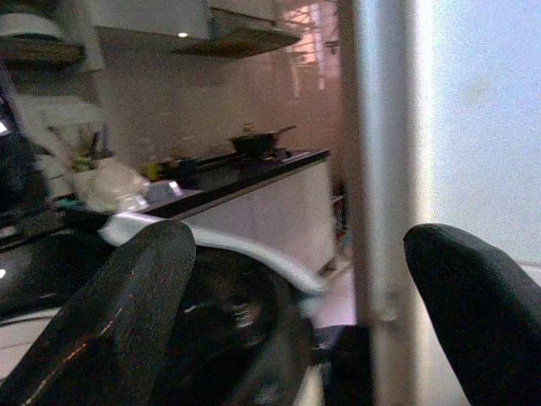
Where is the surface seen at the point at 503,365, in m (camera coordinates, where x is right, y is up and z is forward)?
(0.043, -0.031, 0.065)

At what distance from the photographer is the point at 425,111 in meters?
0.291

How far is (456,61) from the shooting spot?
27.1 centimetres

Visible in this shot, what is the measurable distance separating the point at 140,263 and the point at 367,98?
28.0cm

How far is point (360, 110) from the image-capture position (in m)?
0.315

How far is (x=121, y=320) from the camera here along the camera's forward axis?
0.202 feet

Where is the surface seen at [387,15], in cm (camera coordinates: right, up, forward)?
(9.3, 15.8, 28.6)

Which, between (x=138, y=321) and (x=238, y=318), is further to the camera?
(x=238, y=318)

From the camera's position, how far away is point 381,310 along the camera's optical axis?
366 mm

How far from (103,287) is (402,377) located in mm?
407

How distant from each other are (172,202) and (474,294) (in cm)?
101.6

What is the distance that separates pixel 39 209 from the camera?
0.470m

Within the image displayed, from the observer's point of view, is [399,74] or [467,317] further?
[399,74]

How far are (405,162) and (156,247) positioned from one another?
0.278 meters

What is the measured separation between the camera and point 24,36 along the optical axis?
931 mm

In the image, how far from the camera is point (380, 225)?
13.36 inches

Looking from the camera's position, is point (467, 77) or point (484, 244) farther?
point (467, 77)
